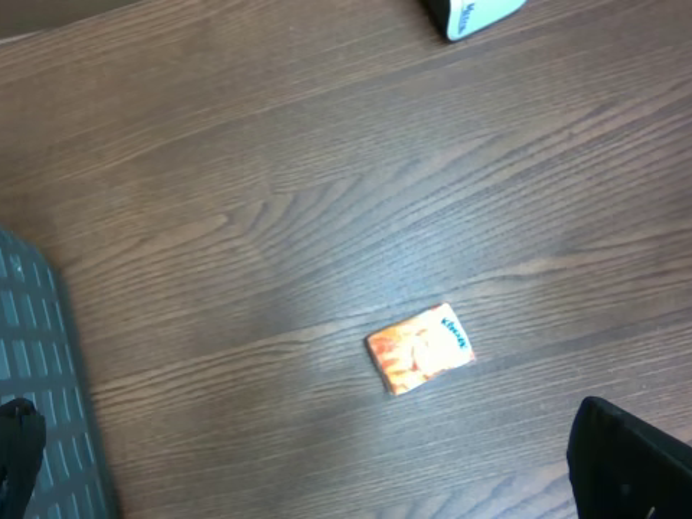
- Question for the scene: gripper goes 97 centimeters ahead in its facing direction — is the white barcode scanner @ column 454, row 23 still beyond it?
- no
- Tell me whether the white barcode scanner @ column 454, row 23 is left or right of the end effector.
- right
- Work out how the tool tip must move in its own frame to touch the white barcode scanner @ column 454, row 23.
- 14.8 centimeters right; 8.0 centimeters up; 40.4 centimeters forward
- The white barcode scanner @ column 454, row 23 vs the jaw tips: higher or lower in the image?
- higher
